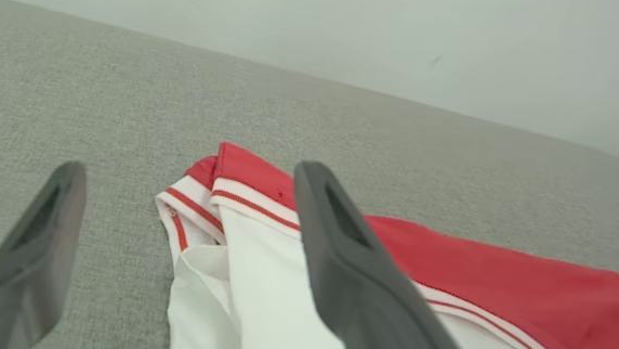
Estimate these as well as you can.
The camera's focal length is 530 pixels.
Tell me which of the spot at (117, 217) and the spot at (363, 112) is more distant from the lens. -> The spot at (363, 112).
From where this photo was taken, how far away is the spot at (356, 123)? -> 395 mm.
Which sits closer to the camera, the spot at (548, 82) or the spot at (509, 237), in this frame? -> The spot at (509, 237).
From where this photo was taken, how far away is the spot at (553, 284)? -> 295 mm.
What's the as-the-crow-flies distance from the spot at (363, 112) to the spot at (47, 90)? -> 235 mm.
